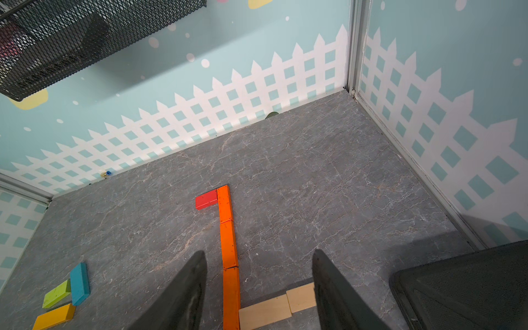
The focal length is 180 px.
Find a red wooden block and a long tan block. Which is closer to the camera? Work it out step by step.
Red wooden block: at (206, 200), depth ≈ 47.9 cm
Long tan block: at (301, 296), depth ≈ 31.5 cm
Compare the depths: 31.5 < 47.9
Closer to the camera: long tan block
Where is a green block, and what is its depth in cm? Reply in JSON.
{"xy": [61, 291], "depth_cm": 45.3}
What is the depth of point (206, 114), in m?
0.607
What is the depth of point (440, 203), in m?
0.355
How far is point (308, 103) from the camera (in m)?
0.591
